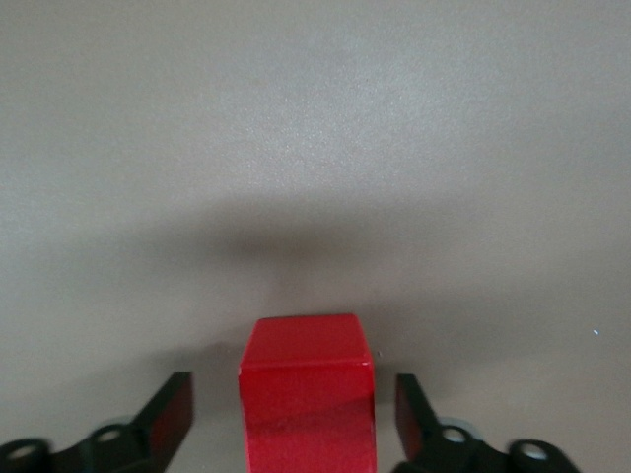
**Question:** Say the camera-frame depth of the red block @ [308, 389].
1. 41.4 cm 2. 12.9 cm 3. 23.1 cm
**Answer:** 2

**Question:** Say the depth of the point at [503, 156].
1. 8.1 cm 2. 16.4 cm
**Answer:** 2

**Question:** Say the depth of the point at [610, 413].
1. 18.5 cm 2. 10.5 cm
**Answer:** 1

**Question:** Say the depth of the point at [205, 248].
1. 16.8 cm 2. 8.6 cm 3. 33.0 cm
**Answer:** 1

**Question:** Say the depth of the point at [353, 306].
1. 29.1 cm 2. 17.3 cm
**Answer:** 2

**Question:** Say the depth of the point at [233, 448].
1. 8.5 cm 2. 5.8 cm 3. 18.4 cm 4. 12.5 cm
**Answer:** 3

